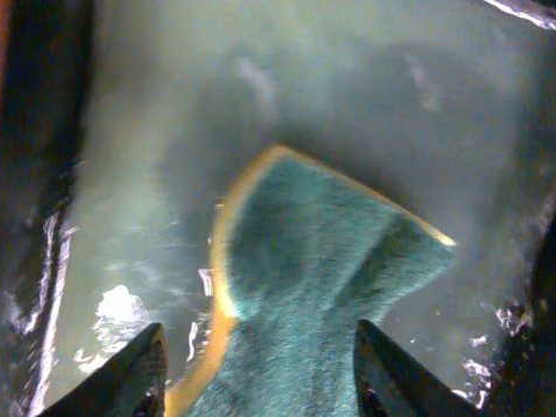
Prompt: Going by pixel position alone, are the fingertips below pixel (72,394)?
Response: no

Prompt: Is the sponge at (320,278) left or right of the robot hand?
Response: right

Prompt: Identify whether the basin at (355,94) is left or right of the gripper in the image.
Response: right

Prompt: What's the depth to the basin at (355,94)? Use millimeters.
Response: 135 mm

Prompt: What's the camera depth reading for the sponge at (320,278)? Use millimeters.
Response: 142 mm

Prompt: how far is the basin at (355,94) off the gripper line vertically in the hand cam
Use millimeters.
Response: up 50 mm

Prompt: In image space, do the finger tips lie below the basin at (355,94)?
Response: yes

